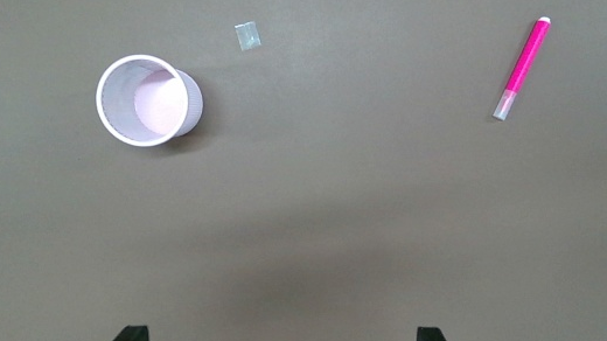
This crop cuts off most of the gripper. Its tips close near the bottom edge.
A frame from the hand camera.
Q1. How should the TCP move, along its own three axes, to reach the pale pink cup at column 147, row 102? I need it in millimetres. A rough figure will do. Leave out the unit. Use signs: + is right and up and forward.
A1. [-183, 105, 372]

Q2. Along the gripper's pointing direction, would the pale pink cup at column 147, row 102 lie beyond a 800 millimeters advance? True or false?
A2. false

